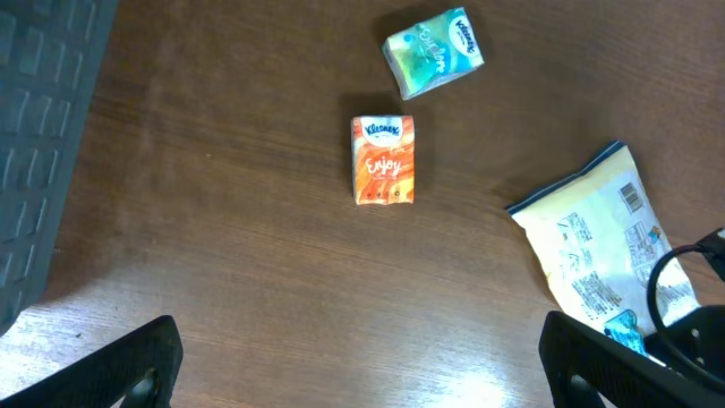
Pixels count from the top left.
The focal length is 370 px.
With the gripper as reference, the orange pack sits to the right.
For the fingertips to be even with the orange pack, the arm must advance 231 mm.
